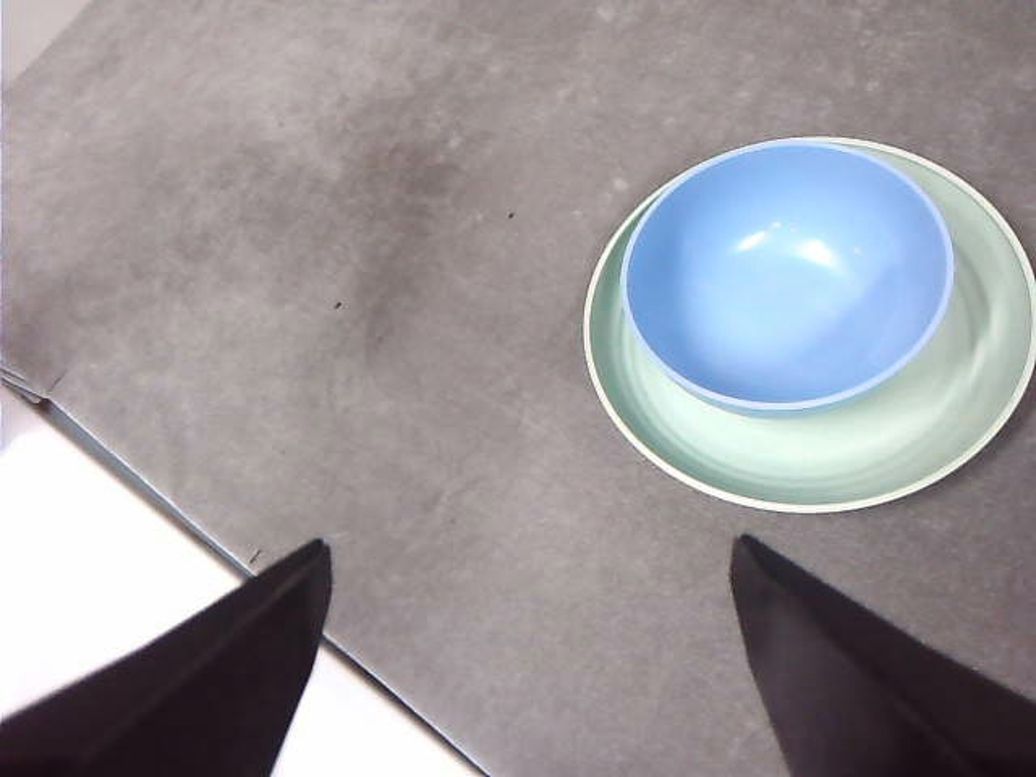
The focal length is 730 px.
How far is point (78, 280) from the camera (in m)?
0.535
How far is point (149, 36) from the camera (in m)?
0.647
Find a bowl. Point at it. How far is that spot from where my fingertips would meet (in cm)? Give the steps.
Where the fingertips would meet: pixel (536, 561), depth: about 12.3 cm
Bowl: pixel (789, 267), depth: about 37.8 cm
Forward = object depth - fingertip depth = 37.8 - 12.3 = 25.5 cm
Right of the fingertips: about 13.2 cm
Down from the fingertips: about -9.1 cm
Distance = sqrt(forward^2 + right^2 + down^2) = sqrt(25.5^2 + 13.2^2 + (-9.1)^2) = 30.1 cm
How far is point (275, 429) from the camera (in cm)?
42.9
